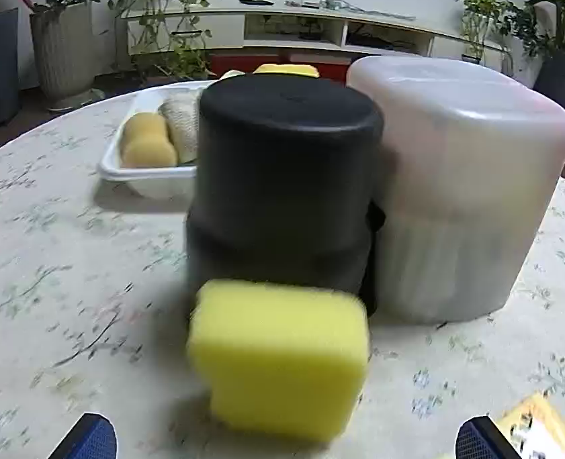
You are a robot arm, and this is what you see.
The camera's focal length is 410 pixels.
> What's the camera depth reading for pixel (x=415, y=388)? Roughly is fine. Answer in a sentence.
The range from the camera to pixel (x=415, y=388) is 18 cm.
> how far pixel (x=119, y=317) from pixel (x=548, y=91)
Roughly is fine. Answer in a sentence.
From pixel (x=119, y=317) to pixel (x=548, y=91) it is 279 cm.
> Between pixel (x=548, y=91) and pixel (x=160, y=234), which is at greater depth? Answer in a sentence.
In this photo, of pixel (x=548, y=91) and pixel (x=160, y=234), the more distant one is pixel (x=548, y=91).
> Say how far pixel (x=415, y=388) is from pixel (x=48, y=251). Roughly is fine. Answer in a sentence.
As the crow flies, pixel (x=415, y=388) to pixel (x=48, y=251) is 23 cm.
